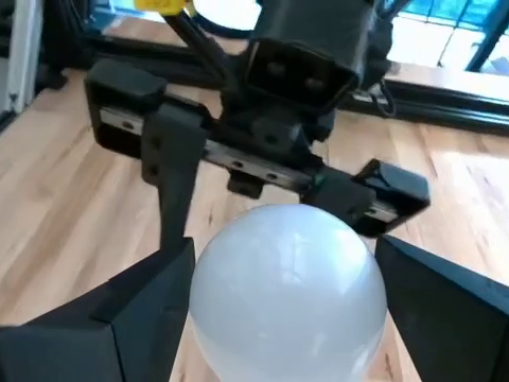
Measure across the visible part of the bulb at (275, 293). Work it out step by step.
Physical size ≈ 5.4 cm
Endpoints: (191, 293), (384, 293)
Apparent size = 384 - 191 = 193 px
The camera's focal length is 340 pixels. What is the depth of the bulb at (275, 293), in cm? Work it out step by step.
Depth = focal length · physical size / apparent size = 340 · 5.4 / 193 = 9.5 cm
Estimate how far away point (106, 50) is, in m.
0.48
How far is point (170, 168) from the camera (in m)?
0.16
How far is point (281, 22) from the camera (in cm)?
13.8
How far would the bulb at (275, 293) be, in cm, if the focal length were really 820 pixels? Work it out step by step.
Depth = focal length · physical size / apparent size = 820 · 5.4 / 193 = 22.9 cm
